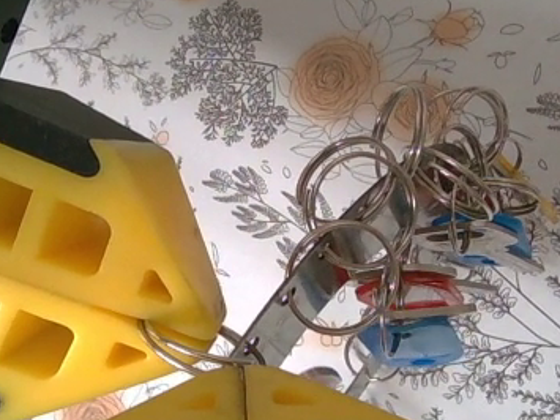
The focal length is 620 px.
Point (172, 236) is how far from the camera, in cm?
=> Approximately 10 centimetres.
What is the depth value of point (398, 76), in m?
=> Approximately 0.26 metres.
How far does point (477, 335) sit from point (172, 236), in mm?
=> Approximately 161 millimetres.
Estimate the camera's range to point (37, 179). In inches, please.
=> Approximately 4 inches.
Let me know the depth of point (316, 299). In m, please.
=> Approximately 0.14 metres.
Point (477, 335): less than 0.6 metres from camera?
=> Yes.
